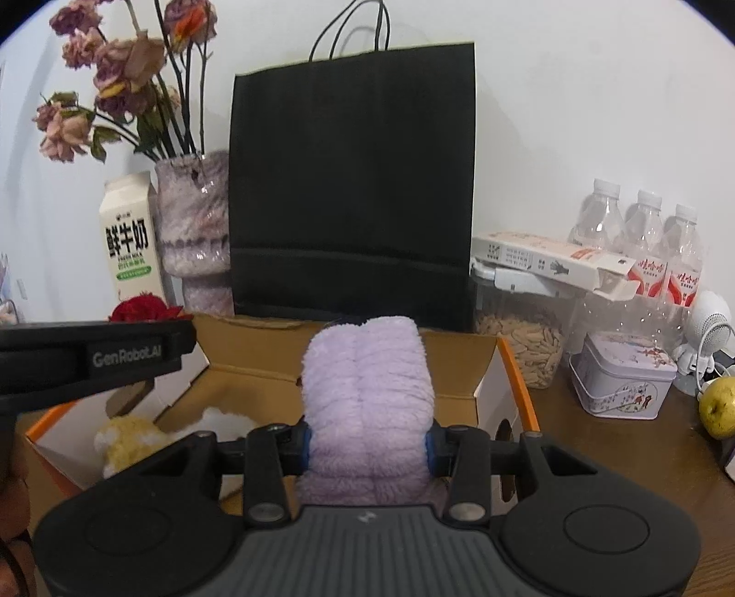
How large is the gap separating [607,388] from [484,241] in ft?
0.60

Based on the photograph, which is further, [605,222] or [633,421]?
[605,222]

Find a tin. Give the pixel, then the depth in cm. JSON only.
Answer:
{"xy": [624, 381], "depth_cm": 25.3}

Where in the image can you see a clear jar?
(519,345)

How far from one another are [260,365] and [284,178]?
189 millimetres

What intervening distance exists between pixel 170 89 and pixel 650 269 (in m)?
0.62

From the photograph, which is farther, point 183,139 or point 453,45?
point 183,139

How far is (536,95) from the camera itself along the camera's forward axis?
10.98 inches

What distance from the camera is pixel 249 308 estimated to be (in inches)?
14.47

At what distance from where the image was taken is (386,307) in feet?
1.05

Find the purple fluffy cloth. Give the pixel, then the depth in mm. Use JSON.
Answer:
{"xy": [367, 391], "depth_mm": 109}

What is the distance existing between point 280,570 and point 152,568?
0.02 metres

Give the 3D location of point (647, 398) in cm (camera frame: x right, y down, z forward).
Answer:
(28.1, 6.8, 25.4)

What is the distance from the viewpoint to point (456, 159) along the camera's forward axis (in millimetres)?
239

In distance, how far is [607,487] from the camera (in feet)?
0.18

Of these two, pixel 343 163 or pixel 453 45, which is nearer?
pixel 453 45

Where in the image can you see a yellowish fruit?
(716, 408)

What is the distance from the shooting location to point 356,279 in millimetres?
317

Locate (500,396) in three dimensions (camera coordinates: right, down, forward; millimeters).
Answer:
(101, 50, 245)

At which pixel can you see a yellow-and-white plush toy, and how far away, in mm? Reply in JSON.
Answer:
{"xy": [133, 436], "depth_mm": 179}

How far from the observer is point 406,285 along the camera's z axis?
30.3 centimetres

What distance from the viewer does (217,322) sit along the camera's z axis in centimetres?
32.5
